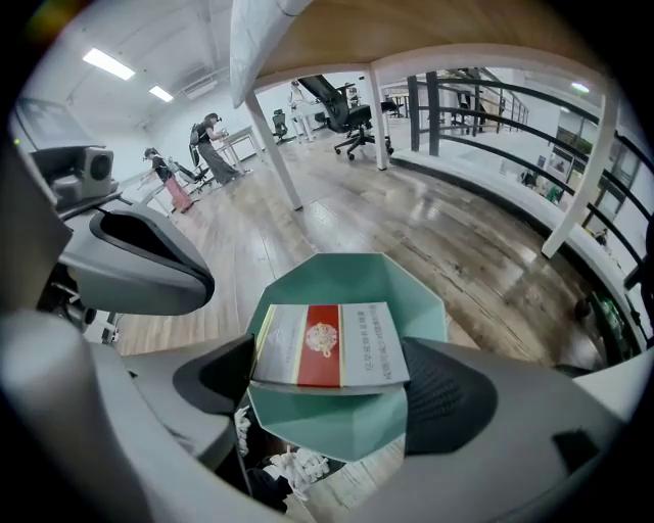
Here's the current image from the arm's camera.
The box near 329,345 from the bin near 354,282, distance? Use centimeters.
about 17.2 centimeters
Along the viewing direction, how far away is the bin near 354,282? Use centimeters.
about 24.2 centimeters
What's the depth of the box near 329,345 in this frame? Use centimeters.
about 7.6 centimeters
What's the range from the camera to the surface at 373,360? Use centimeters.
about 6.7 centimeters
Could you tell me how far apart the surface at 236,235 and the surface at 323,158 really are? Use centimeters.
about 126.0 centimeters
